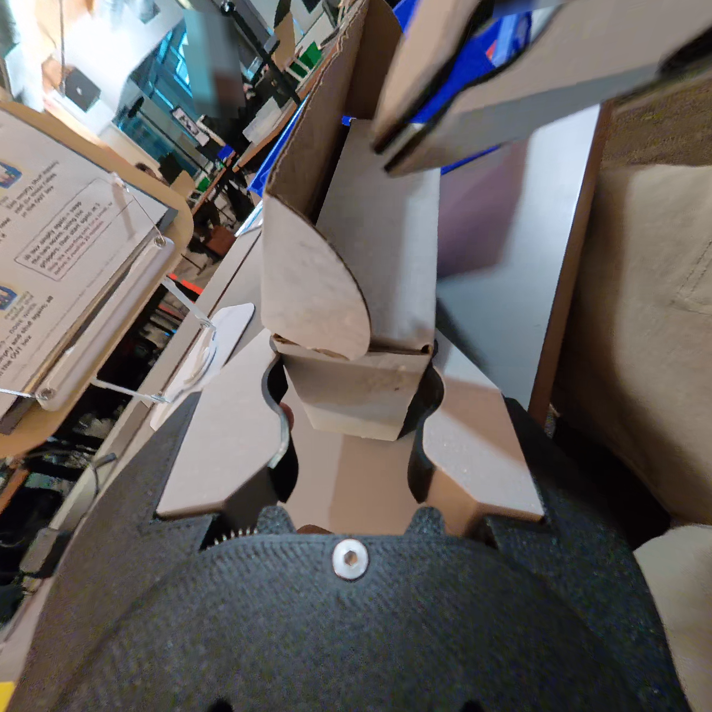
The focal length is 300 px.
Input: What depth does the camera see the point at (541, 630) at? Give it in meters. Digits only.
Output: 0.043
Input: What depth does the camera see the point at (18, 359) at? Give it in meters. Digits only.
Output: 0.285
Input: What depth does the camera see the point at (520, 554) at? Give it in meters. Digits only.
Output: 0.054
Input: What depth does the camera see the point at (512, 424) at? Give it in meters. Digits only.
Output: 0.081
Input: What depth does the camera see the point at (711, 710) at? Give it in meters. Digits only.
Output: 0.117
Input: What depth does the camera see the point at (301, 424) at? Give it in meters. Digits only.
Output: 0.250
